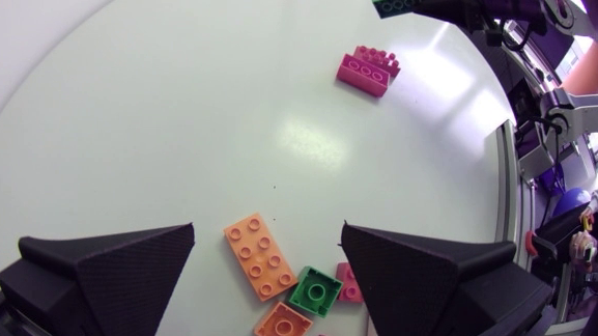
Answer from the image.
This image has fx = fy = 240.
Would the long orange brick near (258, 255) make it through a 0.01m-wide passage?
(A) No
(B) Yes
(A)
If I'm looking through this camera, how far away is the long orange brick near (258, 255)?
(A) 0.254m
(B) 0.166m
(B)
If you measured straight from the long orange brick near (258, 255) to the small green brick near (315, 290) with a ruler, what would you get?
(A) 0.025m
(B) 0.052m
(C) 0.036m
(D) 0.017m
(B)
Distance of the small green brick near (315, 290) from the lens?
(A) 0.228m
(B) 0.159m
(B)
